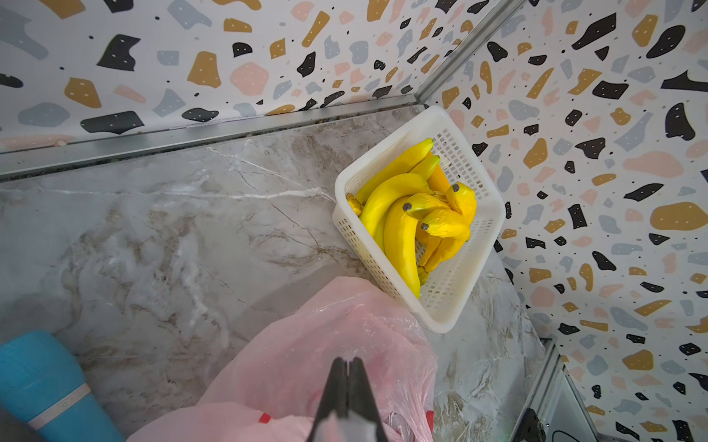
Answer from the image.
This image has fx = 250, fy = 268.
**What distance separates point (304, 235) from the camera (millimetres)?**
Point (304, 235) sits about 394 mm away.

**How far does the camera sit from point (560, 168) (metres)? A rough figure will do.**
I'd estimate 0.54 m.

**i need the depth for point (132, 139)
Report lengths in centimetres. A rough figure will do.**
The depth is 32 cm.

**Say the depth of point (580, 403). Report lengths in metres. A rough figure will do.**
It's about 0.68 m away.

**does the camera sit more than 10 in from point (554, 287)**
Yes

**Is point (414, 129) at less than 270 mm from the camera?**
No

